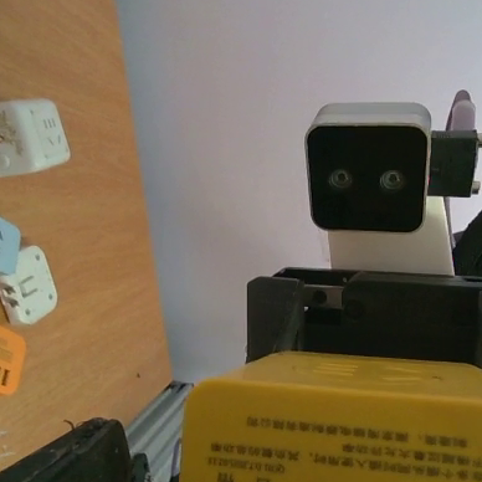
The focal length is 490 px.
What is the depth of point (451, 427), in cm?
7.4
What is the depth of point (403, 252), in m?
0.191
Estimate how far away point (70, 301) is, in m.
0.519
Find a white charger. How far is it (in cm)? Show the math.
Position in the image: (15, 137)
Edge pixels: (7, 100), (18, 174)
Span in the image = √((18 - 7)² + (174 - 100)²) = 75 px
Real span ≈ 5.8 cm
Depth = focal length · real span / span in the image = 490 · 5.8 / 75 = 37.9 cm
